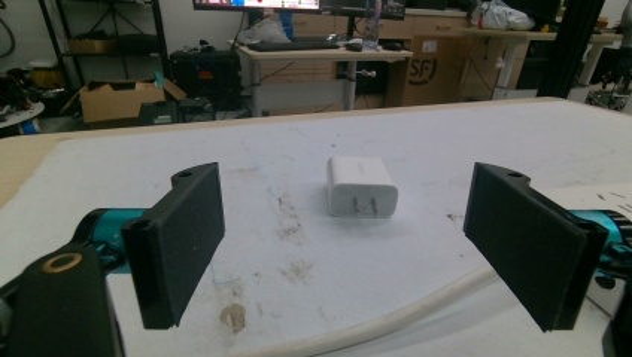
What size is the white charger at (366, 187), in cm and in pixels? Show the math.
Real span ≈ 4.7 cm
Edge pixels: (328, 187), (397, 187)
Span in pixels = 397 - 328 = 69 px
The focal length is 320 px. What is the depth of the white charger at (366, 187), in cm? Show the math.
Distance = focal length * real span / span in pixels = 320 * 4.7 / 69 = 21.8 cm
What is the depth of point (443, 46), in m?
2.44
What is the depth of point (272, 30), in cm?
162.4
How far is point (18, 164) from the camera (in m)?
0.29
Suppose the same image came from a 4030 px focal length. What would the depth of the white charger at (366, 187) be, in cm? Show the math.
Distance = focal length * real span / span in pixels = 4030 * 4.7 / 69 = 274.5 cm
